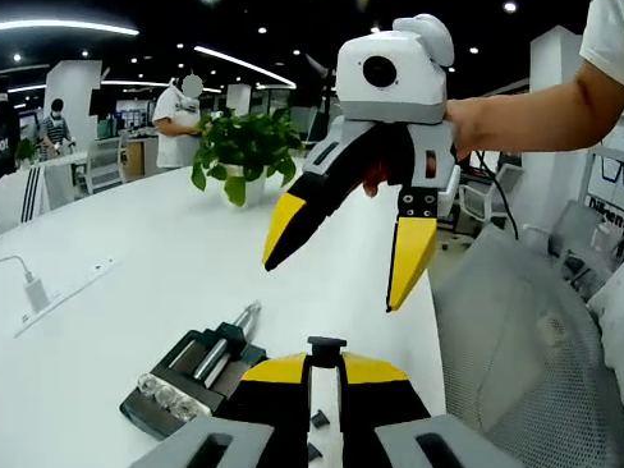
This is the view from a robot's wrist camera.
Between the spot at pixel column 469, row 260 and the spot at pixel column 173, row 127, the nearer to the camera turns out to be the spot at pixel column 469, row 260.
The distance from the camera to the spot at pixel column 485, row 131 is 0.205 meters.
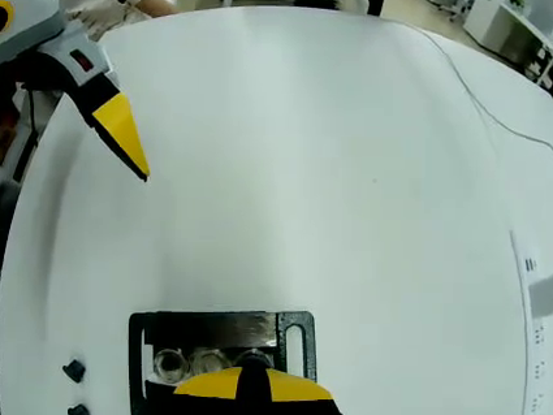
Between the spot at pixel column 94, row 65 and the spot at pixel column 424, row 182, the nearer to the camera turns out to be the spot at pixel column 94, row 65.
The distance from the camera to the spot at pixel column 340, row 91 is 0.303 meters.
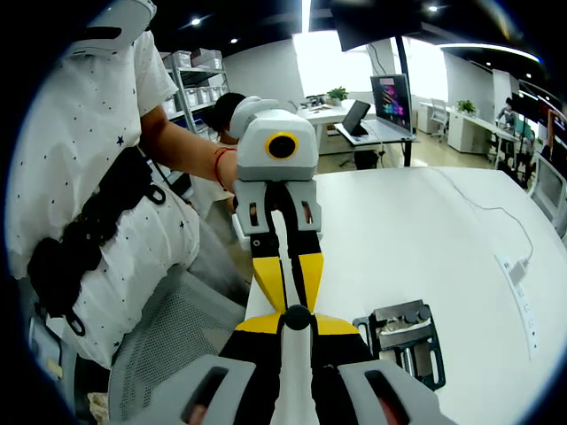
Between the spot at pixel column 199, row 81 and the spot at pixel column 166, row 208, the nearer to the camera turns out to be the spot at pixel column 166, row 208.
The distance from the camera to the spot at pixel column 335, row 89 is 2.379 meters.
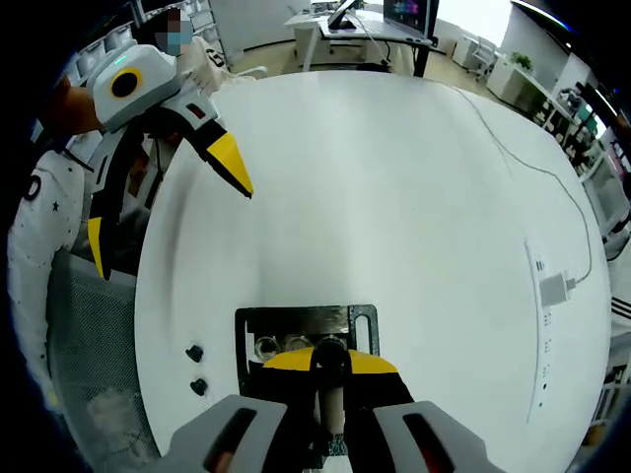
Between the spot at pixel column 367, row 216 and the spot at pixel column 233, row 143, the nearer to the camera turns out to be the spot at pixel column 233, row 143.
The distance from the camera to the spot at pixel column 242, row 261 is 0.214 meters.
